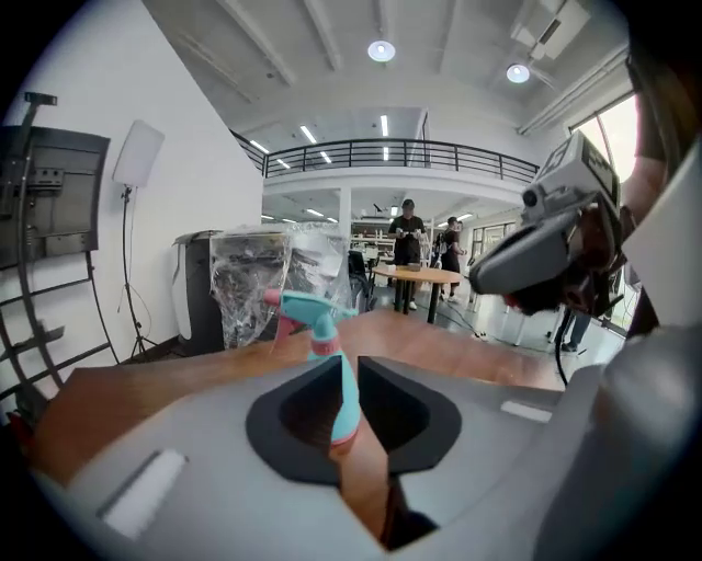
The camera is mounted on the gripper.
Not the pixel distance, the real one: how far is pixel column 453, row 205 from pixel column 432, row 148 (m)? Leave out the unit.
1.61

Can you tell how far pixel column 427, row 195 is from the camera (m)? Leave out the unit.
3.56

Compute the depth of pixel column 216, row 242 in camera coordinates. Report lengths in m. Leave out the unit.
0.51

